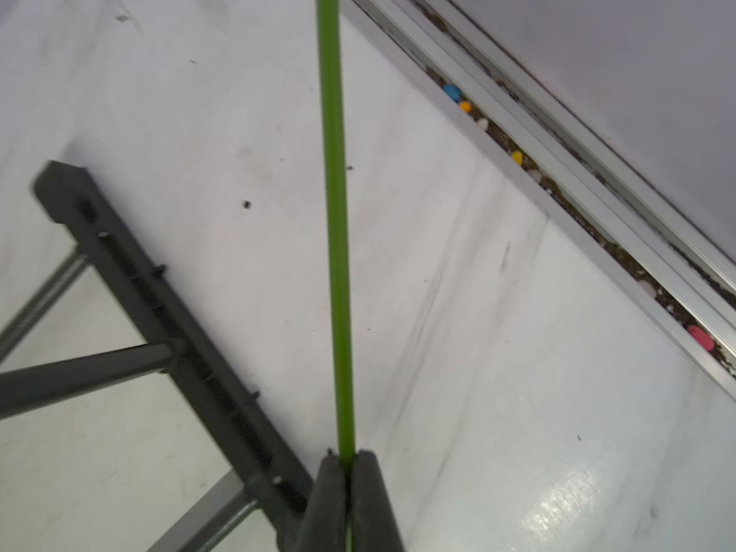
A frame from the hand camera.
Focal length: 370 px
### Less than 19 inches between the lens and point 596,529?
yes

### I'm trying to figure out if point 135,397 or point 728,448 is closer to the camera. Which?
point 728,448

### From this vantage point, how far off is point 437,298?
8.8 inches

